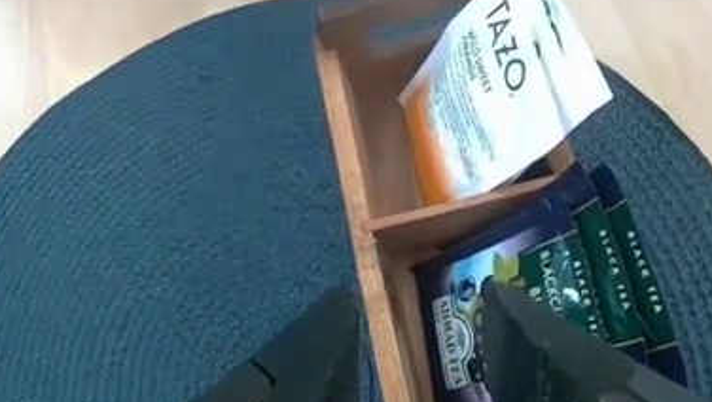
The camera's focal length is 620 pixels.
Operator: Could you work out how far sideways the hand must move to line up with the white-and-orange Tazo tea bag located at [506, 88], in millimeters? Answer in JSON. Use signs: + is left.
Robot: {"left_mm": -34}
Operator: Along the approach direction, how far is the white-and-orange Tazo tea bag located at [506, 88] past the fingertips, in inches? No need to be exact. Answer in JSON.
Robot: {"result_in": 4}
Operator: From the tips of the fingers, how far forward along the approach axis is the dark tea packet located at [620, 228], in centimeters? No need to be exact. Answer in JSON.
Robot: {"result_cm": 6}
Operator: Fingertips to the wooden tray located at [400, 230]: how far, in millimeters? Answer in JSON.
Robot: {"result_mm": 101}
